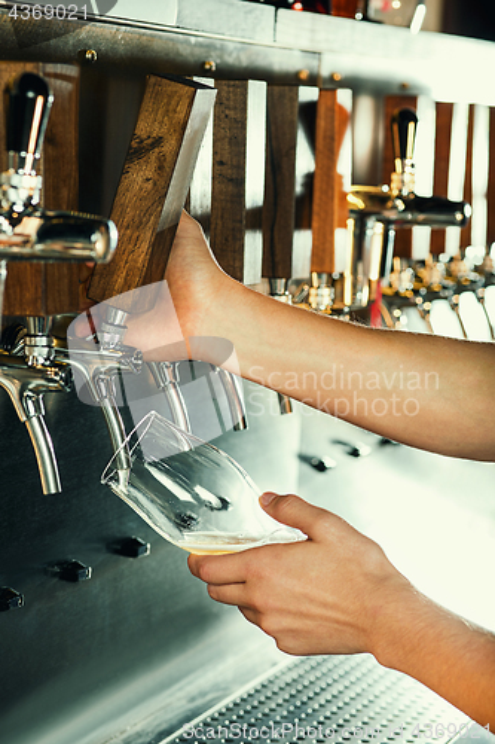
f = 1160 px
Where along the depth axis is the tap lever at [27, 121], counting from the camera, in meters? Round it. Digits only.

0.79

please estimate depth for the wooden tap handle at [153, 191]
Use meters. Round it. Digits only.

0.97

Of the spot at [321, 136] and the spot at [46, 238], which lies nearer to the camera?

spot at [46, 238]

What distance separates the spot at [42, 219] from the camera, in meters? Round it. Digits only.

0.79

